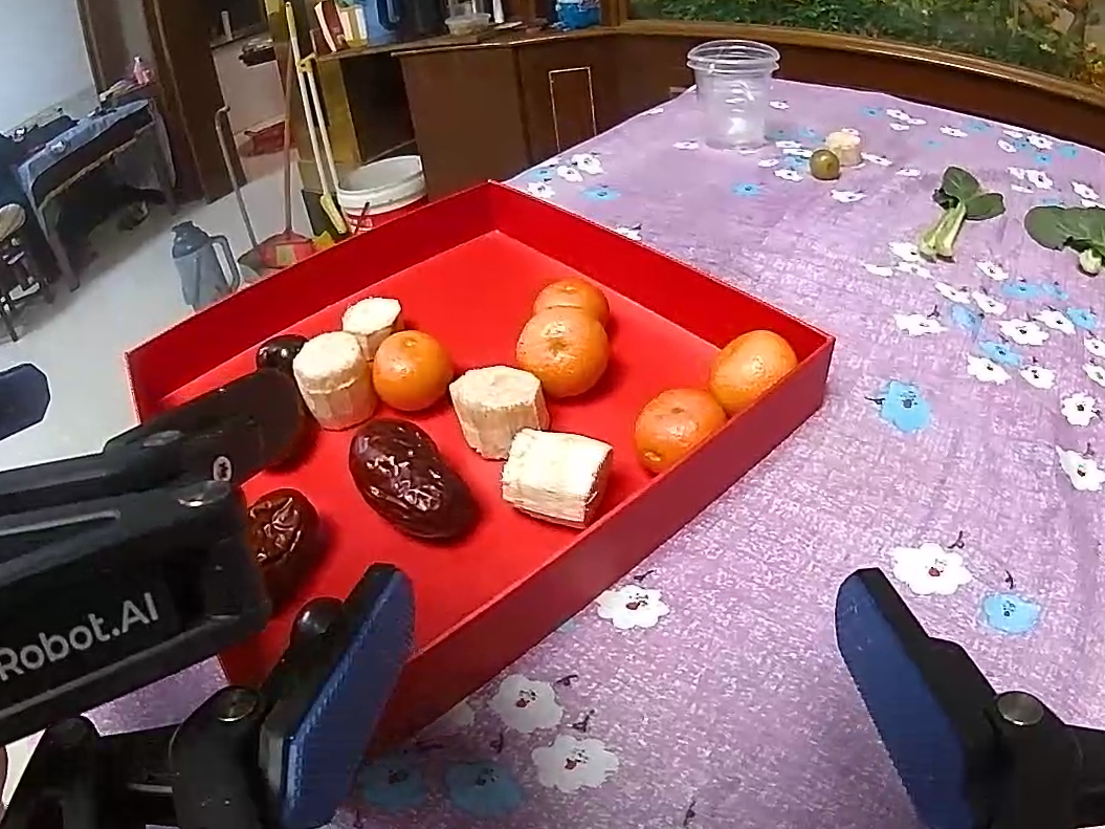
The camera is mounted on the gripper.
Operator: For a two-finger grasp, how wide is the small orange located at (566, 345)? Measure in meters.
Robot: 0.036 m, roughly.
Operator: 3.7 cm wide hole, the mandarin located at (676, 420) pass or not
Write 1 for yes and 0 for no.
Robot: 1
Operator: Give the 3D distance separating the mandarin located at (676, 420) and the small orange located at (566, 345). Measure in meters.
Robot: Approximately 0.058 m.
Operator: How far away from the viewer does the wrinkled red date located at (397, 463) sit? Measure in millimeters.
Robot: Roughly 203 mm from the viewpoint.
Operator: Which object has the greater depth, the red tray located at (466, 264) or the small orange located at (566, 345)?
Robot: The red tray is the more distant one.
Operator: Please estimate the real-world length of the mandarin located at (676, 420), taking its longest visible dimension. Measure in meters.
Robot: Estimated 0.032 m.
